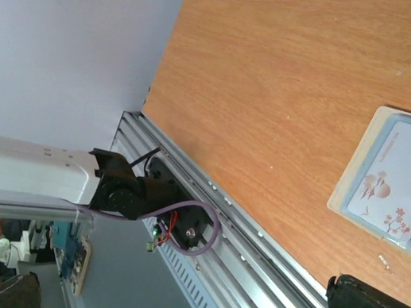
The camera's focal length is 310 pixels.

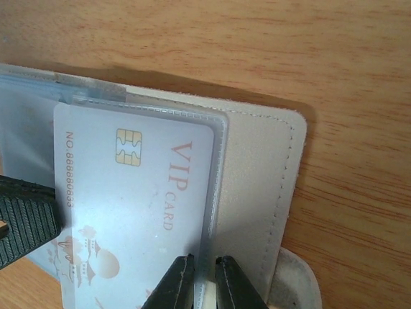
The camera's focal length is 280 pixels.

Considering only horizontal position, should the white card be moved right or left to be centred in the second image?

Right.

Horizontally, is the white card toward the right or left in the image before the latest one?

Right.

